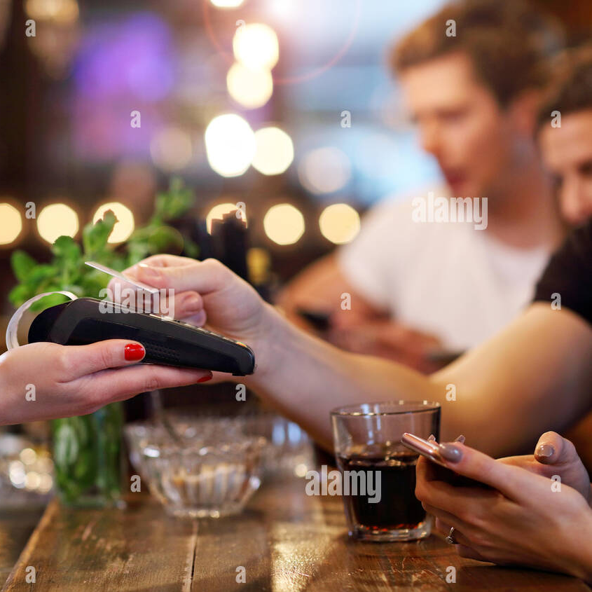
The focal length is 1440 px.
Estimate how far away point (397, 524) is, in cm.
117.3
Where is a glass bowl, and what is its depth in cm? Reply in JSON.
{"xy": [197, 463], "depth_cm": 130.3}
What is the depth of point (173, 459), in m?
1.309
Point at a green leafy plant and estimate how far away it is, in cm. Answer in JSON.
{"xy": [75, 277], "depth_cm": 133.1}
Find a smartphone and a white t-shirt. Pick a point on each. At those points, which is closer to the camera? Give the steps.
Smartphone: pixel (438, 460), depth ≈ 107.8 cm
White t-shirt: pixel (440, 272), depth ≈ 247.4 cm
Comparison: 107.8 < 247.4
Closer: smartphone
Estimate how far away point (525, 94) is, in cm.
227.6
